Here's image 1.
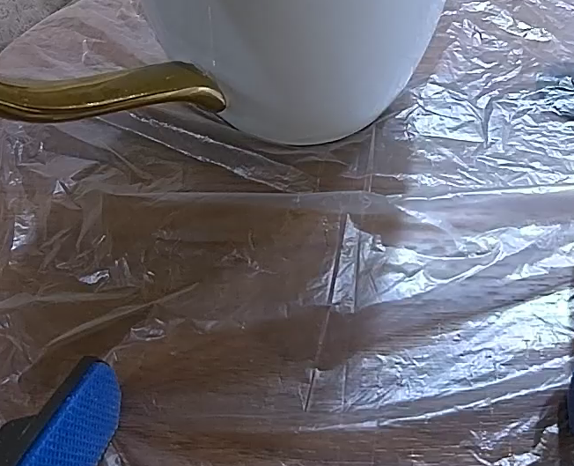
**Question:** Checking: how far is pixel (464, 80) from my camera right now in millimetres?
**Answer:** ~156 mm

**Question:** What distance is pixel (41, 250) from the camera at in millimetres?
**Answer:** ~133 mm

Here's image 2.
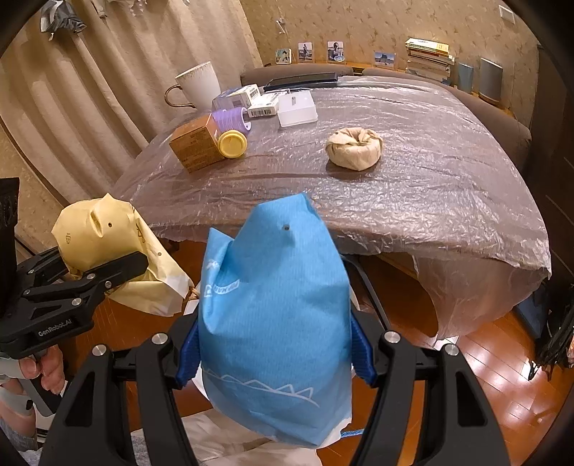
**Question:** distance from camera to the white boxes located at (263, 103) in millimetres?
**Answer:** ~322 mm

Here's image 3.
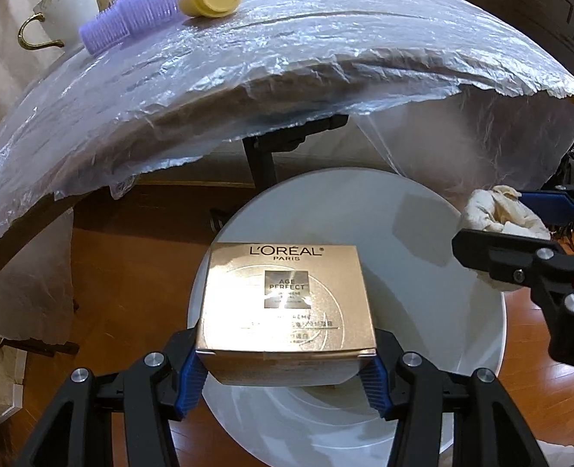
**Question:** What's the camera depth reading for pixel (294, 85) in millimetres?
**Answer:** ~79 mm

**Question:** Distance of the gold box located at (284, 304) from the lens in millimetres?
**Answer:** ~83 mm

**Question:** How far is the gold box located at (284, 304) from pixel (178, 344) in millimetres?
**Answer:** ~40 mm

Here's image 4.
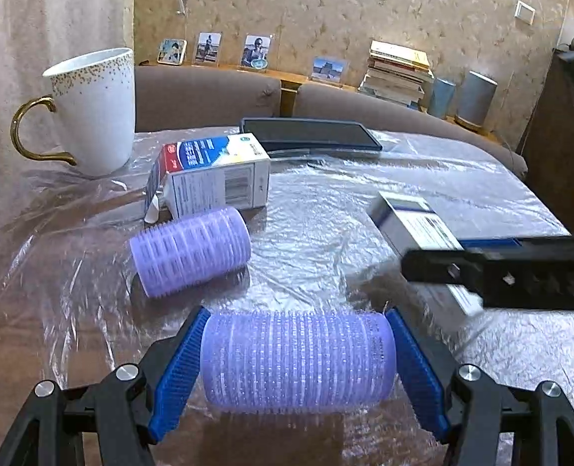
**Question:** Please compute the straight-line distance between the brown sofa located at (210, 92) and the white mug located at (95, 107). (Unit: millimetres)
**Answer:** ~1009 mm

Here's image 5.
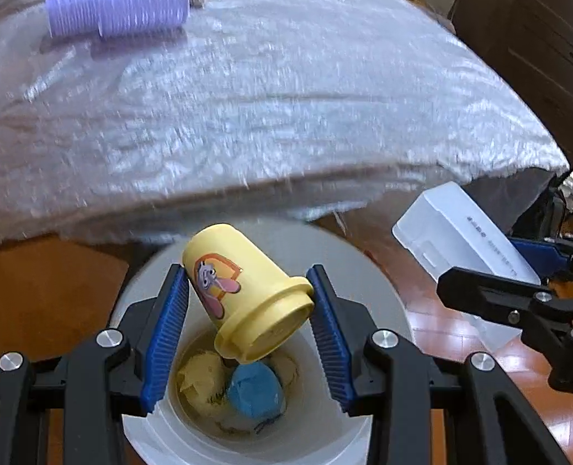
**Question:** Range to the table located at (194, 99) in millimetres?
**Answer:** ~183 mm

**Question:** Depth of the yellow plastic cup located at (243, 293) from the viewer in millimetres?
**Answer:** ~97 mm

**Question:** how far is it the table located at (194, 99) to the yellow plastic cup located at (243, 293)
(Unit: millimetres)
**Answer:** ~135 mm

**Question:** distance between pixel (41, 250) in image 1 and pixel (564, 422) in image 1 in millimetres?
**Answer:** ~132 mm

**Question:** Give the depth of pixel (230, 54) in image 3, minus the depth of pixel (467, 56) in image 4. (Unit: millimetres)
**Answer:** -875 mm

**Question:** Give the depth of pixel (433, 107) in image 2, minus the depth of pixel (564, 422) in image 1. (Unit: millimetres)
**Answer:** 146 mm

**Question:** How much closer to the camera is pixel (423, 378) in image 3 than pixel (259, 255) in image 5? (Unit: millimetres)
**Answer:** 44 mm

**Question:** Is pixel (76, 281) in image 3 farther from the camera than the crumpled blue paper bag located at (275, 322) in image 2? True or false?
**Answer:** true

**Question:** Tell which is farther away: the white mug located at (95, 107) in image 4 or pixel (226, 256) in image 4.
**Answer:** the white mug located at (95, 107) in image 4

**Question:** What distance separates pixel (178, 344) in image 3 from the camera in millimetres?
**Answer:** ~79 mm

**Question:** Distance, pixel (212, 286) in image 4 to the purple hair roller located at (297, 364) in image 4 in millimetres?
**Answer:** ~102 mm

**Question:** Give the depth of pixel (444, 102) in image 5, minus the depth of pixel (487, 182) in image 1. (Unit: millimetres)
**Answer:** 122 mm

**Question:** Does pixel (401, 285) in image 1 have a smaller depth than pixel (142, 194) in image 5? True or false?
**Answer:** true

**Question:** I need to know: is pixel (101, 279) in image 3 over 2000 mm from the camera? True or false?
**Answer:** false

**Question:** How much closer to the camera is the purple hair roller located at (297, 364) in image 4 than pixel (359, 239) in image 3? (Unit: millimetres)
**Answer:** 210 mm

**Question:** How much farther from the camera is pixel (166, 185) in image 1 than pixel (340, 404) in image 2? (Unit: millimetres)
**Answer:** 57 mm

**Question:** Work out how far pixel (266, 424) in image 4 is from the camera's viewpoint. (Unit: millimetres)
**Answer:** ~127 mm

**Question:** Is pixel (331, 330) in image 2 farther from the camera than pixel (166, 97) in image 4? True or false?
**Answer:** false

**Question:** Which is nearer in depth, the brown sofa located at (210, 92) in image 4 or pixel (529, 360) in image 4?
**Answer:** pixel (529, 360) in image 4

